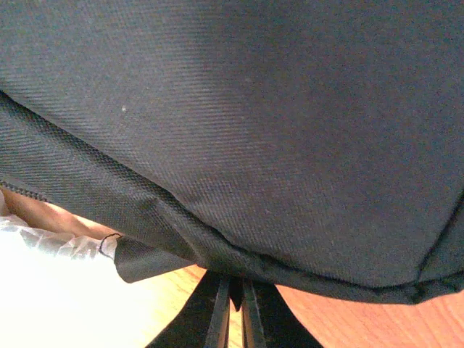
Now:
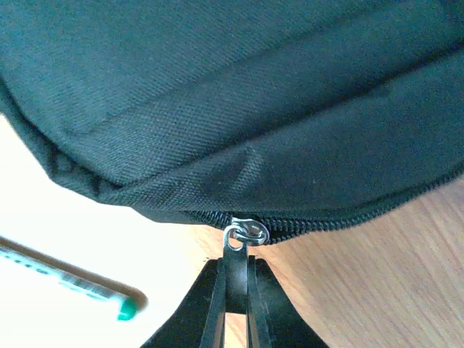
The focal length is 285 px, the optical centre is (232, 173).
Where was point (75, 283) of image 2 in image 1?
out of view
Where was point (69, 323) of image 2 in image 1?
out of view
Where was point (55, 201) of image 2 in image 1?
out of view
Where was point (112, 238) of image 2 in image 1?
[54, 329]
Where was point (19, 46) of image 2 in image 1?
out of view
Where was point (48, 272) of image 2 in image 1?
out of view
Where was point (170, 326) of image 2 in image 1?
on the gripper
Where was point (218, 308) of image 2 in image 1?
on the gripper
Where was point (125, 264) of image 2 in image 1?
out of view
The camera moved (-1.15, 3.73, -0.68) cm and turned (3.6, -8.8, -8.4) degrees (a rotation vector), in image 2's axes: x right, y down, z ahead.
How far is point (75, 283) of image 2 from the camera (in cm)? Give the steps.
In image 1: out of view, so can't triangulate
Estimated depth ≈ 13.7 cm
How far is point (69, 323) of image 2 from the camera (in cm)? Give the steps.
In image 1: out of view, so can't triangulate
Estimated depth ≈ 14.3 cm
